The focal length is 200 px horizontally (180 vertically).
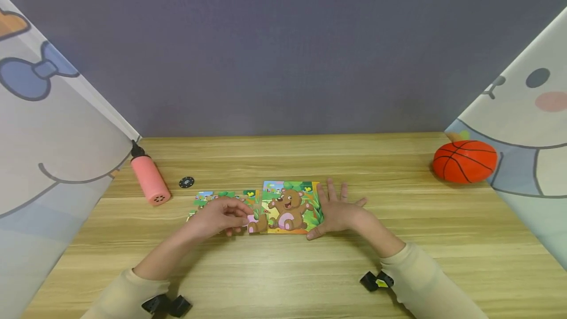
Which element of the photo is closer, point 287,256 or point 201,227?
point 201,227

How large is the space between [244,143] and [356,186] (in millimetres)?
355

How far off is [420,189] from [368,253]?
0.237 meters

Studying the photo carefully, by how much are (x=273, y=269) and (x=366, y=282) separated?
6.86 inches

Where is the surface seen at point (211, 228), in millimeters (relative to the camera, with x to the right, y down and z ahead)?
(-134, 140, 364)

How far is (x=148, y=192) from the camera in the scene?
18.38 inches

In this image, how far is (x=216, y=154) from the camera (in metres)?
0.599

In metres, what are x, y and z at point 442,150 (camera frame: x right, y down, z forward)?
(0.396, -0.024, 0.502)

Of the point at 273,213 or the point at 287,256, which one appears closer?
the point at 287,256

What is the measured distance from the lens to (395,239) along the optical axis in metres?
0.340

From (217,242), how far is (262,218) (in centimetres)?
11.0

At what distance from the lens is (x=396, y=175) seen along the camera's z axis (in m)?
0.547

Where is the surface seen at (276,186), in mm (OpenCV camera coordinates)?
(-22, 77, 519)

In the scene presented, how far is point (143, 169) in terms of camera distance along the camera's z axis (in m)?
0.503

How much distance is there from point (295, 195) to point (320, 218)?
85mm

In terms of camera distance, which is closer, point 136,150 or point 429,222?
point 429,222

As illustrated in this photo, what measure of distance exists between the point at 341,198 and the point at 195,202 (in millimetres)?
352

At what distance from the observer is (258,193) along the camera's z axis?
506mm

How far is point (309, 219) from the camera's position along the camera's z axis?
45.8 centimetres

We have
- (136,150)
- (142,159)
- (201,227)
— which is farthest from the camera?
(136,150)

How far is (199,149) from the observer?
0.610 metres

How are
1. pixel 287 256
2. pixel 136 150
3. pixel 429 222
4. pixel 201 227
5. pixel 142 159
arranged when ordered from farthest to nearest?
pixel 136 150
pixel 142 159
pixel 429 222
pixel 287 256
pixel 201 227

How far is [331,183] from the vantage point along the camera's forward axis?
0.521 metres
